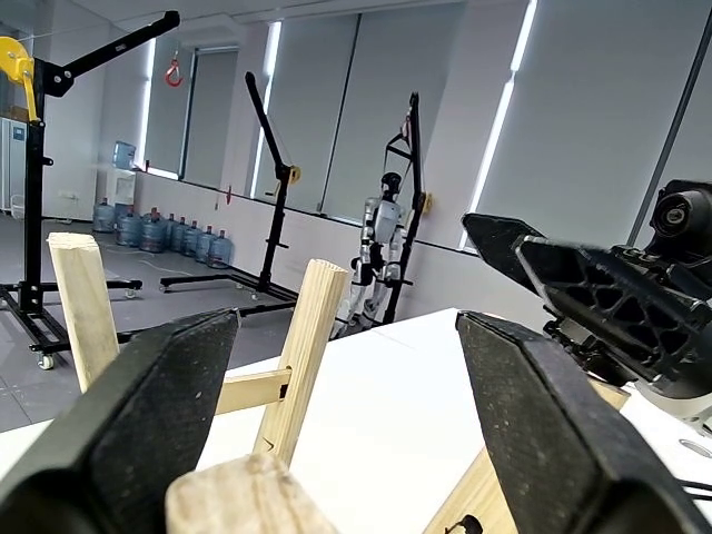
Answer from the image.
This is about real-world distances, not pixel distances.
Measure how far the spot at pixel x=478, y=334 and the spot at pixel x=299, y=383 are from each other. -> The distance is about 19.0 centimetres.
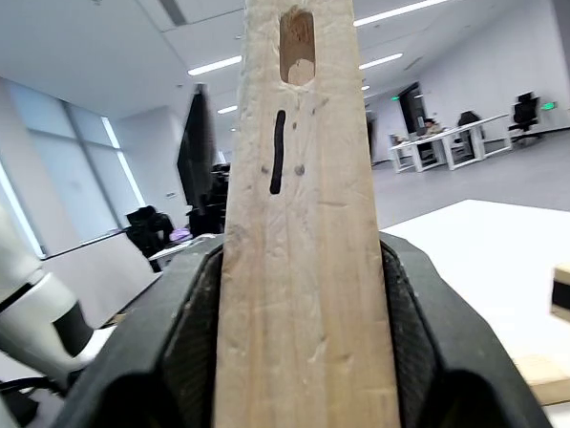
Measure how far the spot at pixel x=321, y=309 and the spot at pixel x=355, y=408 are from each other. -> The distance is about 2.1 centimetres.
